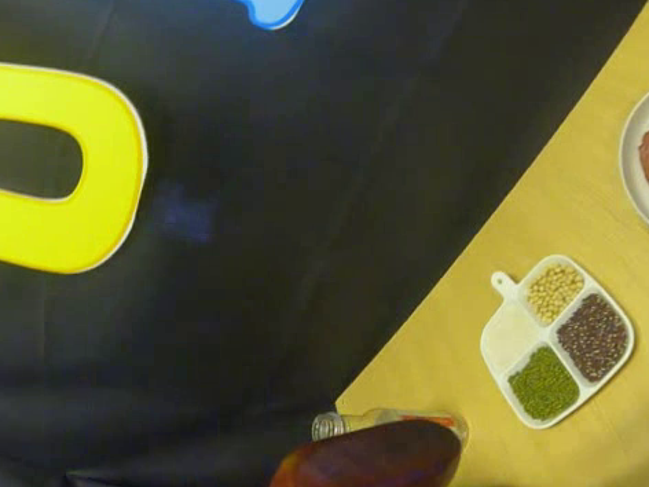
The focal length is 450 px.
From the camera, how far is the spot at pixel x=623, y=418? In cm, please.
Looks like 30.7 centimetres.

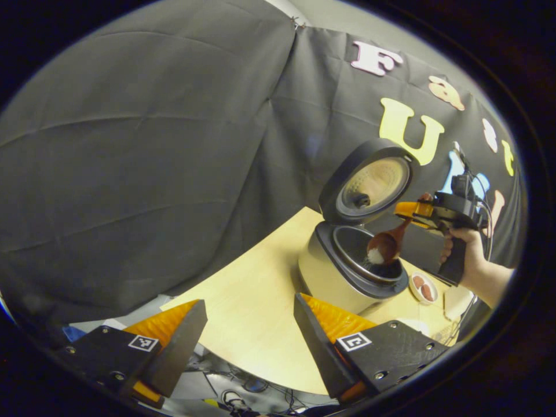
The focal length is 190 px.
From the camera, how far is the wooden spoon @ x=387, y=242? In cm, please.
Looks like 40.2 centimetres.

